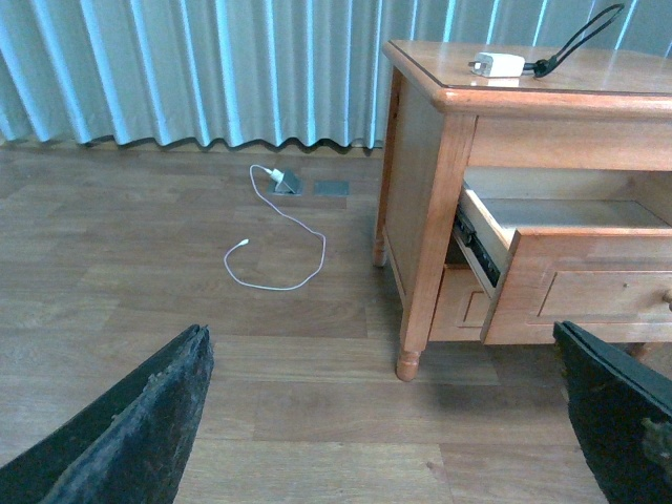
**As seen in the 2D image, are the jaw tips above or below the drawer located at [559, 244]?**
below

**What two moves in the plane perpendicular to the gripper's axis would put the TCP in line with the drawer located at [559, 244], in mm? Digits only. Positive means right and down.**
[200, 114]

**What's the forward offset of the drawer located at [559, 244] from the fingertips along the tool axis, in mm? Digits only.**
265

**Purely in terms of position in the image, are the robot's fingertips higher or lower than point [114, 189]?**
lower

